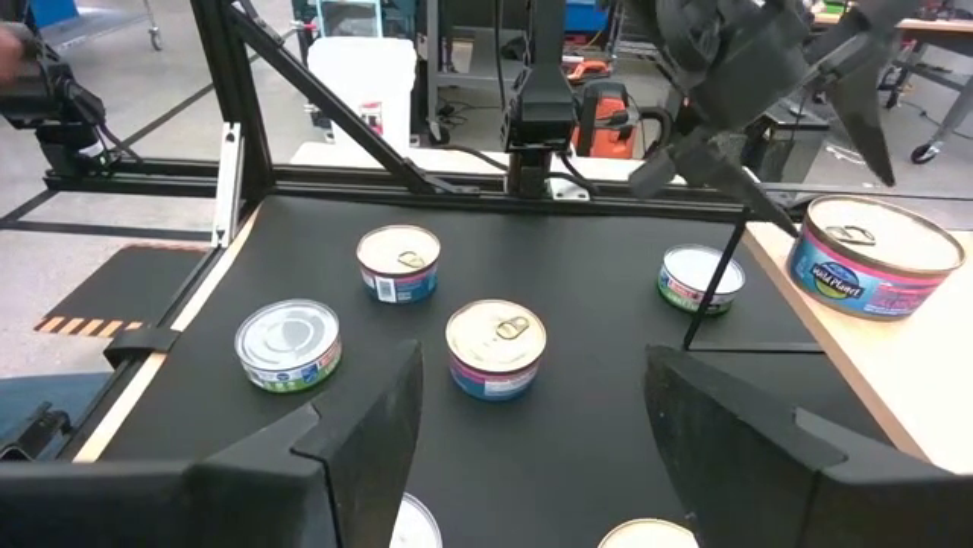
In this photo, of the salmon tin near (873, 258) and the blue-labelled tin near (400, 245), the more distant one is the blue-labelled tin.
